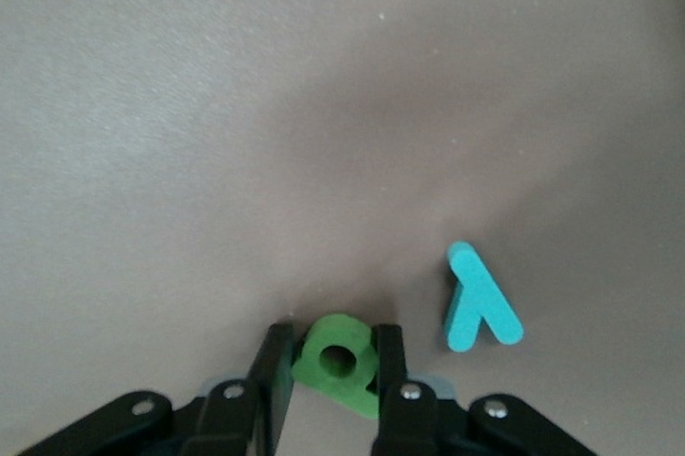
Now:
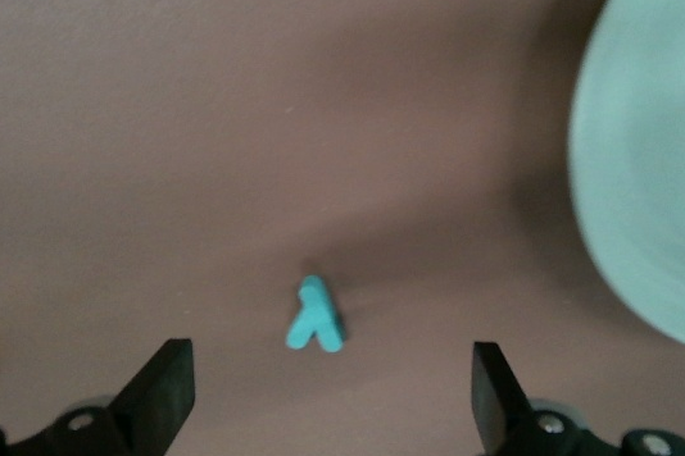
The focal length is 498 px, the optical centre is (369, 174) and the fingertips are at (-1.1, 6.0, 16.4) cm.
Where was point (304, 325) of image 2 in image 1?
[466, 312]
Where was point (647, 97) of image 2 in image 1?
out of view
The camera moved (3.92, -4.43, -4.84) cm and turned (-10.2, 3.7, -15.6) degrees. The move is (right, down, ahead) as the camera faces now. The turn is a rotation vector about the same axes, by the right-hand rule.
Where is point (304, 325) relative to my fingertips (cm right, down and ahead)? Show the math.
Match in image 1: (466, 312)
Lens distortion: small
Corrected for the turn = (466, 312) rotated by (10.2, -3.7, 15.6) degrees = (403, 236)
Shift in x = 403 - 304 = 99 px
Pixels from centre = 403 - 369 = 34 px
Depth = (focal length · move right - pixels from centre · move ahead) / shift = (498 · 3.92 - 34 · (-4.84)) / 99 = (1952.16 - (-164.56)) / 99 = 2116.72 / 99 = 21.4 cm
Right of the camera = (x - centre x) · depth / focal length = (304 - 369) · 21.4 / 498 = -2.8 cm
Down from the camera = (y - centre y) · depth / focal length = (325 - 174) · 21.4 / 498 = 6.5 cm
From the fingertips = (right, down, depth) - fingertips = (-2.8, 6.5, 21.4) - (-1.1, 6.0, 16.4) = (-1.7, 0.5, 5.0) cm
Would the fingertips close on that exact spot? no
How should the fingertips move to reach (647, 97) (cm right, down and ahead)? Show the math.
Match in image 1: out of view, so can't triangulate
Depth ≈ 17.4 cm
Right of the camera = (x - centre x) · depth / focal length = (647 - 369) · 17.4 / 498 = 9.7 cm
Down from the camera = (y - centre y) · depth / focal length = (97 - 174) · 17.4 / 498 = -2.7 cm
From the fingertips = (right, down, depth) - fingertips = (9.7, -2.7, 17.4) - (-1.1, 6.0, 16.4) = (10.8, -8.7, 1.0) cm
Would the fingertips close on that exact spot? no
